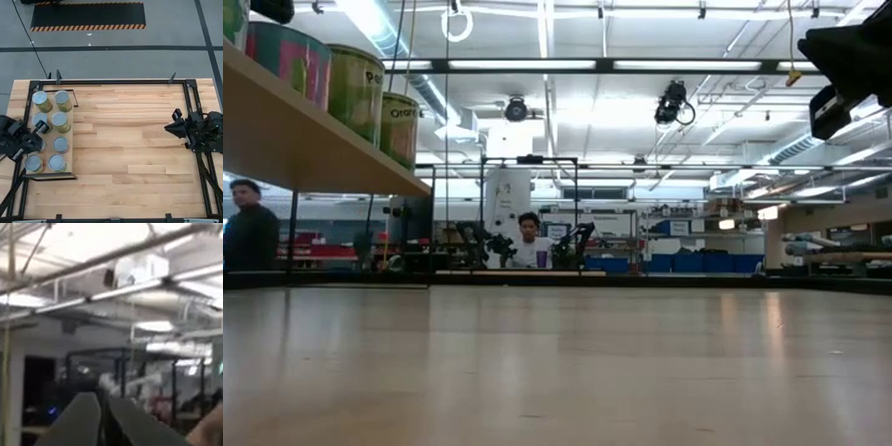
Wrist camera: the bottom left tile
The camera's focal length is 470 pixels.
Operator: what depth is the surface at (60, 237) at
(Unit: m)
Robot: around 4.455 metres
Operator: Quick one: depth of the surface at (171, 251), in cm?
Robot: around 470.4 centimetres
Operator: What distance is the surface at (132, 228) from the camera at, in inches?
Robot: around 169.6 inches
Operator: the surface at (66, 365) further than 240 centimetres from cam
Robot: yes
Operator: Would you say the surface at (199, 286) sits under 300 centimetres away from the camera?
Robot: no
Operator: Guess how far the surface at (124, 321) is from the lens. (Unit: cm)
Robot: around 528.8 centimetres
